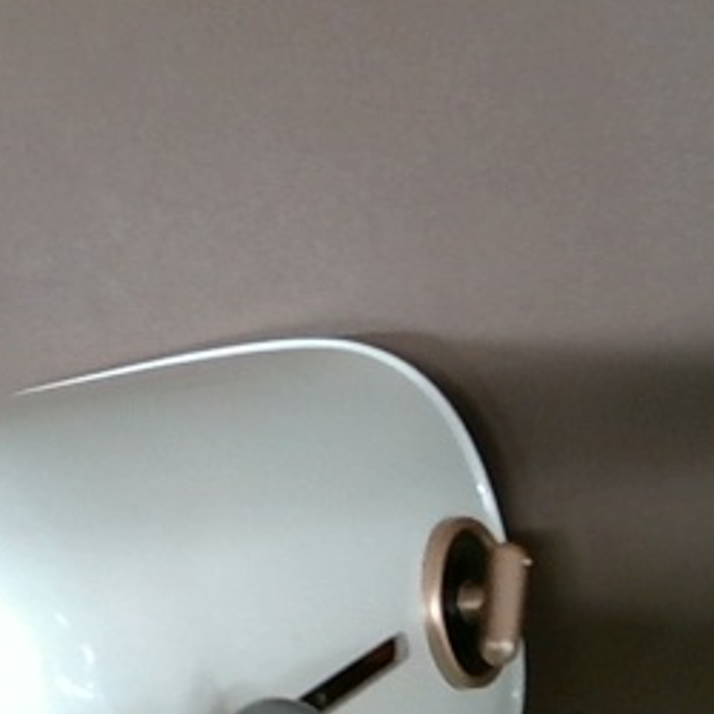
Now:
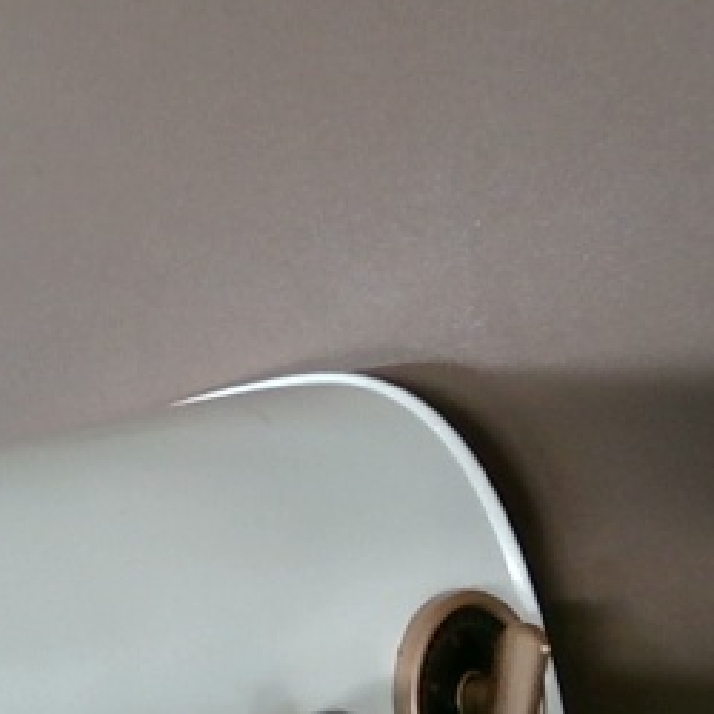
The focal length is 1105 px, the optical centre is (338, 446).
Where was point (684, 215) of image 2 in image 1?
[606, 222]
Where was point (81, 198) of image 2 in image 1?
[39, 170]
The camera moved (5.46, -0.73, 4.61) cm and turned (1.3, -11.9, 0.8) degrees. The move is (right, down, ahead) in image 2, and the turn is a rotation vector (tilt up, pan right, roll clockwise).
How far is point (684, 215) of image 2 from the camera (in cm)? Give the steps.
In image 1: (606, 222)
Lens distortion: small
Without the rotation = (606, 222) rotated by (-1.3, 11.9, -0.8) degrees = (861, 226)
Parallax in x = 861 − 684 = 177 px
Pixels from centre = 861 − 338 = 523 px
Depth = (focal length × move right − pixels from centre × move ahead) / parallax = (1105 × 5.46 − 523 × 4.61) / 177 = (6033.3 − 2411.03) / 177 = 3622.27 / 177 = 20.5 cm
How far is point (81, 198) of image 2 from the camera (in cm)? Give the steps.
In image 1: (39, 170)
Lens distortion: small
Without the rotation = (39, 170) rotated by (-1.3, 11.9, -0.8) degrees = (273, 208)
Parallax in x = 273 − 81 = 192 px
Pixels from centre = 273 − 338 = -65 px
Depth = (focal length × move right − pixels from centre × move ahead) / parallax = (1105 × 5.46 − (-65) × 4.61) / 192 = (6033.3 − (-299.65)) / 192 = 6332.95 / 192 = 33.0 cm
